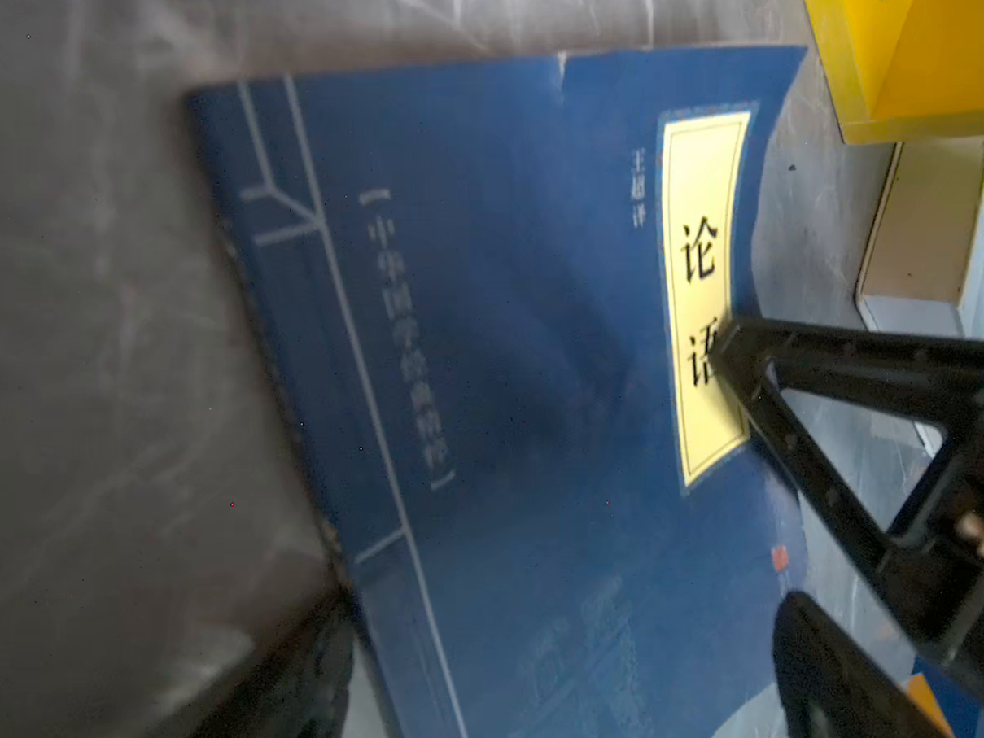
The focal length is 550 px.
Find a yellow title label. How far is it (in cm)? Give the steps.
Pixel: (704, 141)
Opposite edges: (702, 473), (706, 116)
Span in pixels = sqrt((706 - 702)^2 + (473 - 116)^2) = 357 px
Real span: about 9.3 cm
Distance = focal length * real span / span in pixels = 550 * 9.3 / 357 = 14.3 cm
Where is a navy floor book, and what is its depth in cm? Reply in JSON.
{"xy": [487, 226], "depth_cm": 10.0}
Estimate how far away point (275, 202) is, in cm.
7.8
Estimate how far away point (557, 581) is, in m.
0.125
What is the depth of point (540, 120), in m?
0.104
